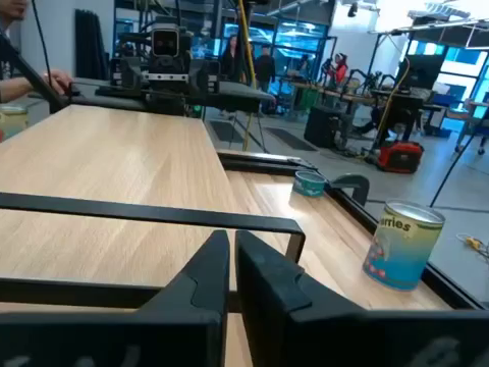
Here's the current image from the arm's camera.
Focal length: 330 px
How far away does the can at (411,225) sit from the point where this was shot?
38.9cm
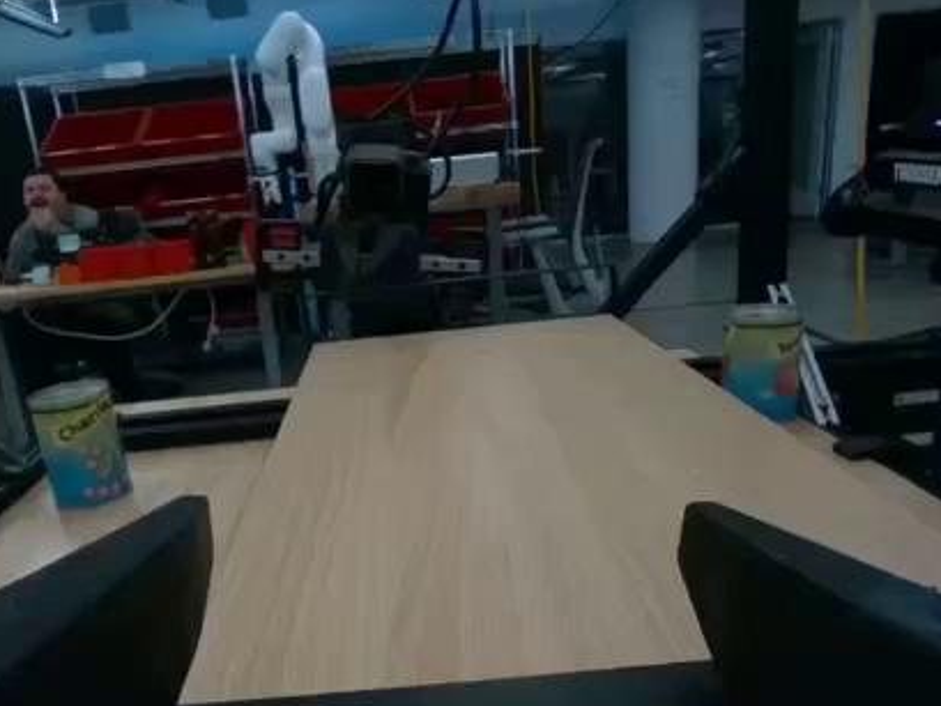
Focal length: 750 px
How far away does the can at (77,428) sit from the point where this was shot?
63.2cm
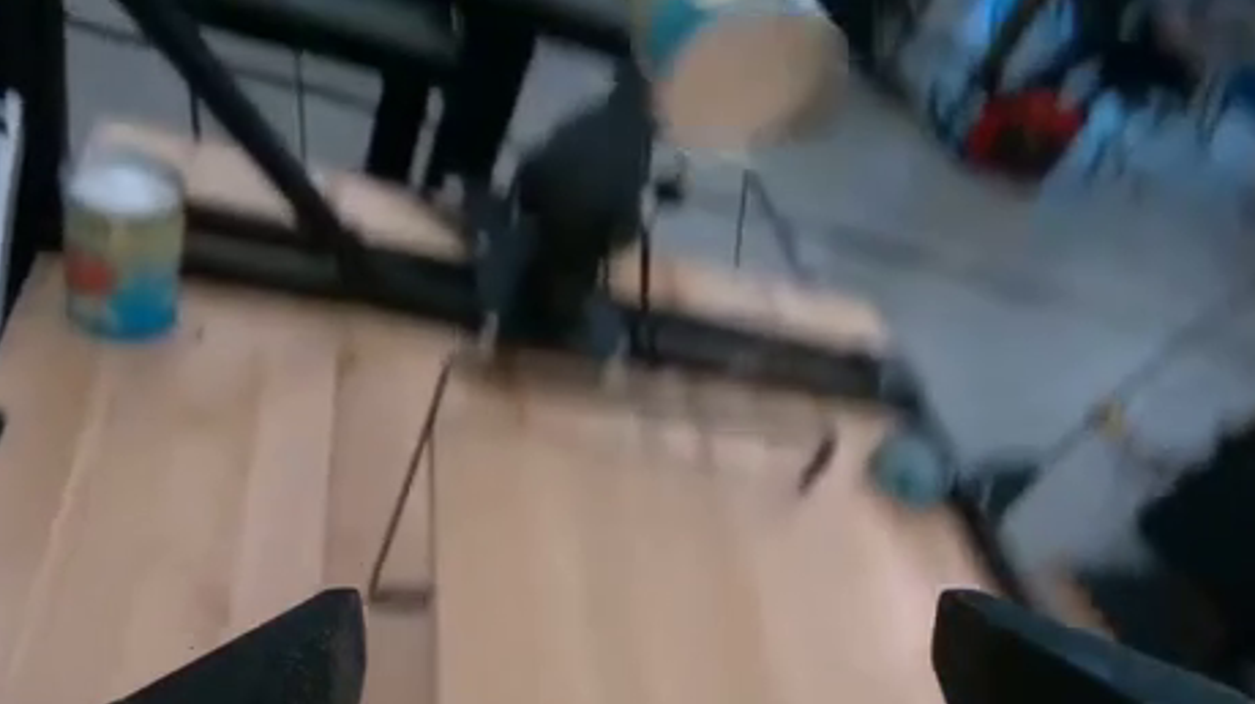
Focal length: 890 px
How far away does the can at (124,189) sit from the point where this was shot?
50.9cm
